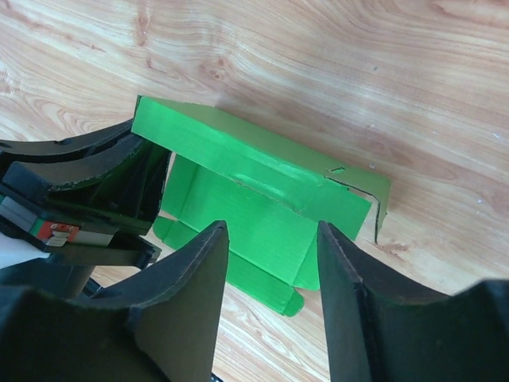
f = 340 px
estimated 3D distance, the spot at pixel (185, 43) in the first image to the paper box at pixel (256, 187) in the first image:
17.6 cm
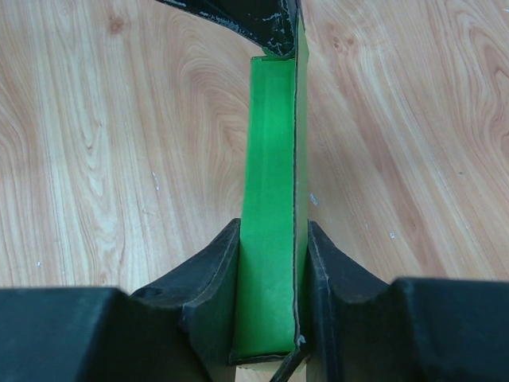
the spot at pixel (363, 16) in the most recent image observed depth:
25.5 cm
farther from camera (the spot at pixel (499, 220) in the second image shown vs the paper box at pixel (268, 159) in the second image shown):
the spot at pixel (499, 220) in the second image shown
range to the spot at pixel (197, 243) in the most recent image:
21.2 cm
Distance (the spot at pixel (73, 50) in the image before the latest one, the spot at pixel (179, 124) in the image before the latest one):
23.9 cm
